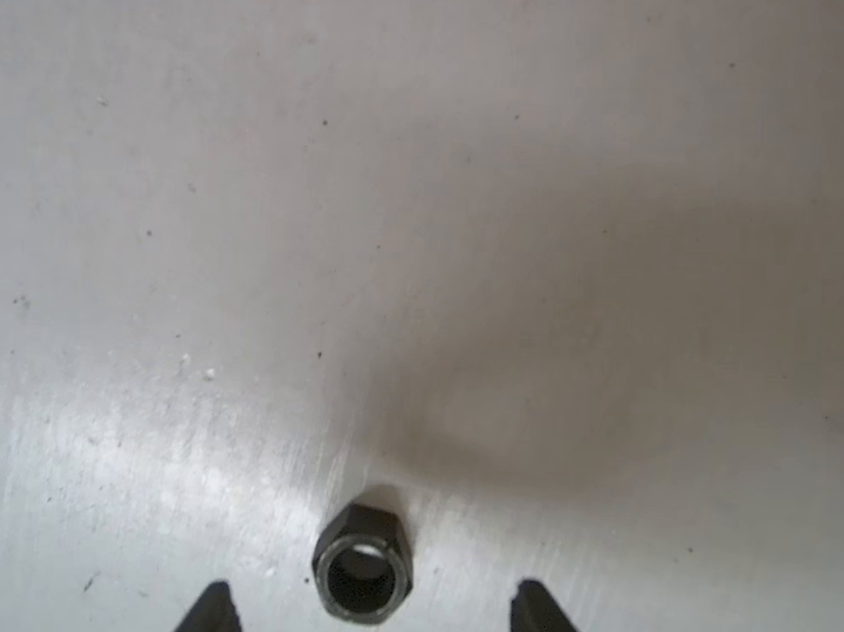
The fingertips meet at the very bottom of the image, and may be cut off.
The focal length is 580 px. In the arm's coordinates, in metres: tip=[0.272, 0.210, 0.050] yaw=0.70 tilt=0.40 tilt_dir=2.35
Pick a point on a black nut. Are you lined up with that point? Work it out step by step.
Black nut: at (364, 554)
Spot straight below the gripper: (378, 520)
Gap right in the image: about -0.003 m
Gap up in the image: about -0.009 m
Image right, in the arm's axes = (cos(yaw), sin(yaw)) = (cos(0.70), sin(0.70)) = (0.765, 0.644)
Image up, in the arm's axes = (-sin(yaw), cos(yaw)) = (-0.644, 0.765)
Move = gap right * image right + gap up * image up = -0.003 * (0.765, 0.644) + (-0.009) * (-0.644, 0.765) = (0.004, -0.009) m
Goal = tip + move = (0.272, 0.210) + (0.004, -0.009) = (0.276, 0.201) m
Length of the move = sqrt(0.004^2 + (-0.009)^2) = 0.010 m
Lined up (within 0.02 m)? 0.010 < 0.02, so yes
